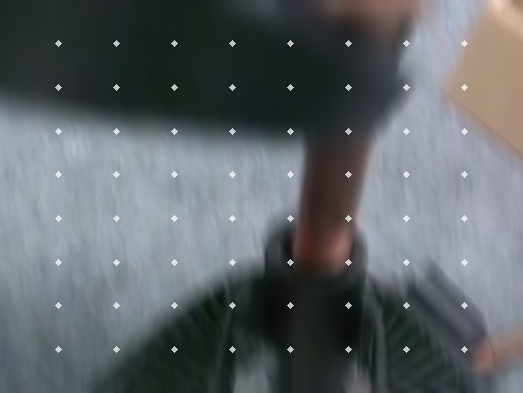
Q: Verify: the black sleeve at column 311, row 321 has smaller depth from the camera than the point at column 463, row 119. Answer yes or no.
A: Yes.
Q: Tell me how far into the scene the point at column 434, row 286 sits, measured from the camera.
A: Around 25.2 centimetres.
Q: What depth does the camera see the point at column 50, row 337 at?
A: The camera is 24.3 centimetres from the point at column 50, row 337.
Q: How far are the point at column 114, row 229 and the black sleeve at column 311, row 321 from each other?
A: approx 17.8 centimetres
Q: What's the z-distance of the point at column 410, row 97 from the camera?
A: The point at column 410, row 97 sits about 34.0 centimetres away.
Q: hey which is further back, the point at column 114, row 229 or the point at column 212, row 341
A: It would be the point at column 114, row 229.
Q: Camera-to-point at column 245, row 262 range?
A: 26.9 centimetres from the camera.
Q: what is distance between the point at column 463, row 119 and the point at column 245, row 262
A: It's about 15.3 centimetres.
